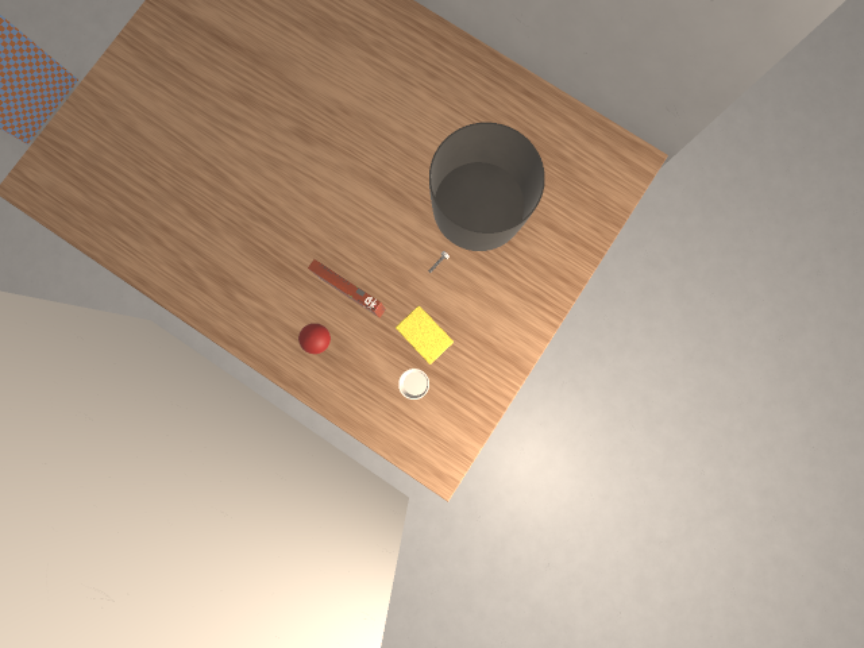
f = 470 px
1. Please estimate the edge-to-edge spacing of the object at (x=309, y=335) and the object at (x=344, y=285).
0.081 metres
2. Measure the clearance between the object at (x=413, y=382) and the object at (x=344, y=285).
0.133 metres
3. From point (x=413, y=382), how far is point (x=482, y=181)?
0.481 metres
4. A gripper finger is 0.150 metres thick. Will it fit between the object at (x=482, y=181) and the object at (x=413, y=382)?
Yep
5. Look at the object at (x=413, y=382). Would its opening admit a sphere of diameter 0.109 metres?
Nope
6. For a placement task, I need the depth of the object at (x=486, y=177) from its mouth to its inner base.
0.153 metres
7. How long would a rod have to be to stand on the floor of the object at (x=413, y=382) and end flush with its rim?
0.080 metres
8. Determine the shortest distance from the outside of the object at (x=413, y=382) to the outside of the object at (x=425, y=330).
0.023 metres
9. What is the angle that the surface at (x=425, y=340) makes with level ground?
0 degrees
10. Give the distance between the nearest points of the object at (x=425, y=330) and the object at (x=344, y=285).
0.043 metres
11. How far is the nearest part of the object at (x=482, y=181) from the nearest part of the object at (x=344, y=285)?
0.205 metres
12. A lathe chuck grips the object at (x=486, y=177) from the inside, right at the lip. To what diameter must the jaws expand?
0.218 metres
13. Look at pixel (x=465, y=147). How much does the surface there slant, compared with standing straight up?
3 degrees
